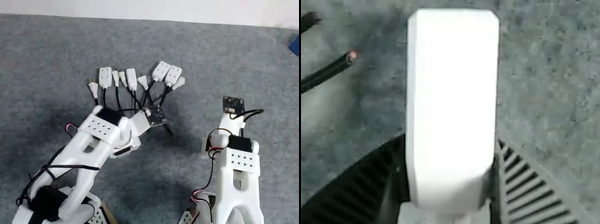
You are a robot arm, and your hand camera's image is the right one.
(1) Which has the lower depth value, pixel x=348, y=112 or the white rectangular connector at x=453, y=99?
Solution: white rectangular connector at x=453, y=99
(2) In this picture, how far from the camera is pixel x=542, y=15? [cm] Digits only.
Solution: 13.8
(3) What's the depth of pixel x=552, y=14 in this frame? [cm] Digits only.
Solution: 13.8
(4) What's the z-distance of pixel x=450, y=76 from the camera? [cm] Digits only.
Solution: 10.5
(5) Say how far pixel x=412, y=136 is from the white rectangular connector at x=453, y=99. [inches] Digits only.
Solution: 0.6
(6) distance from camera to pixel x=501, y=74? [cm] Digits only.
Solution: 14.8
